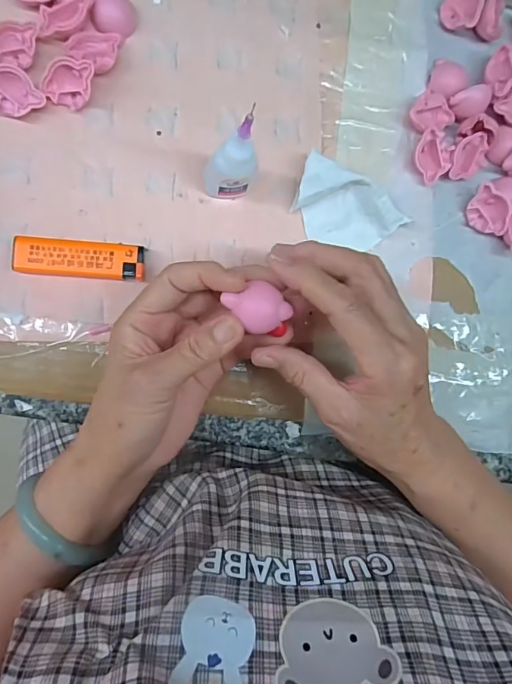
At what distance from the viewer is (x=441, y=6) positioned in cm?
33.9

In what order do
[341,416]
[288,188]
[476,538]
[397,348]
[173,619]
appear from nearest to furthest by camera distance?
1. [173,619]
2. [397,348]
3. [341,416]
4. [476,538]
5. [288,188]

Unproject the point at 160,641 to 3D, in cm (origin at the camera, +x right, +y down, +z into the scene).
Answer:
(-4.1, 12.7, 19.2)

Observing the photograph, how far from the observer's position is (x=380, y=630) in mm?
207

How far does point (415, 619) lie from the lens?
0.690 feet

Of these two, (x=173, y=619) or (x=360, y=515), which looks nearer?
(x=173, y=619)

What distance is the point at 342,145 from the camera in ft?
1.07

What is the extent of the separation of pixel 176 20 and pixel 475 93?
21.7 cm

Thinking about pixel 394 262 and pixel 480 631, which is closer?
pixel 480 631

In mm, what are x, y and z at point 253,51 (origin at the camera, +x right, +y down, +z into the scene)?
(-2, -207, 315)

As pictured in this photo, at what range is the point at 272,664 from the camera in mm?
192

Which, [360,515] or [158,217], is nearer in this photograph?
[360,515]

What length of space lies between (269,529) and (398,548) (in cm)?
6.9

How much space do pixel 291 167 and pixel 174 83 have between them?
0.327 ft

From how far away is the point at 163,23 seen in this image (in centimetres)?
30.5

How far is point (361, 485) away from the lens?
1.064 feet

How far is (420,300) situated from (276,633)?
9.39 inches

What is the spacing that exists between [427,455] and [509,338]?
150mm

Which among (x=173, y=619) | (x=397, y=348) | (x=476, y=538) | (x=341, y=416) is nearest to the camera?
(x=173, y=619)

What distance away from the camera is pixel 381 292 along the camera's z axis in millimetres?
235

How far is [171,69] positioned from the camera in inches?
12.05

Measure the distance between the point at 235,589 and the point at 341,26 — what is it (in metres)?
0.37

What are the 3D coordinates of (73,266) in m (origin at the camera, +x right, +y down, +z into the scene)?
(-0.117, -0.049, 0.284)
